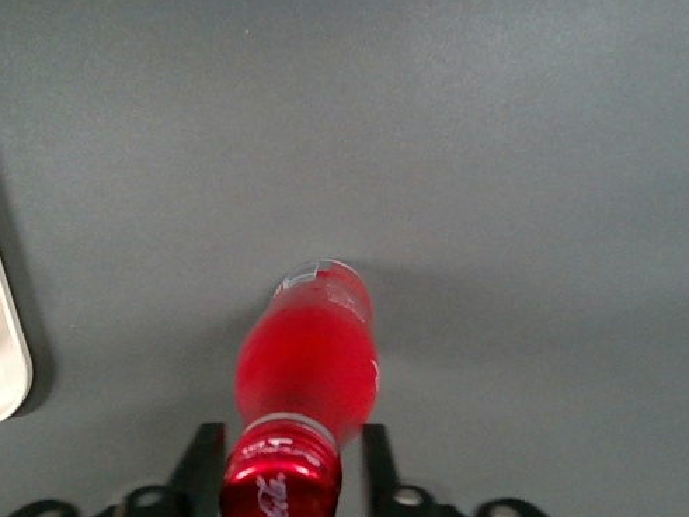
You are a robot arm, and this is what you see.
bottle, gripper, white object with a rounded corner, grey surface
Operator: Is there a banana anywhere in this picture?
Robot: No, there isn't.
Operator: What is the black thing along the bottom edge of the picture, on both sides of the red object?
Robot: It is the gripper, with one black jaw on each side.
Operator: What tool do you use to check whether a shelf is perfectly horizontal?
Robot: A spirit level
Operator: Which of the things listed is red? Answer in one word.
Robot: Bottle
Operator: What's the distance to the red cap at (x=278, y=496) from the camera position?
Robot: 11.4 cm.
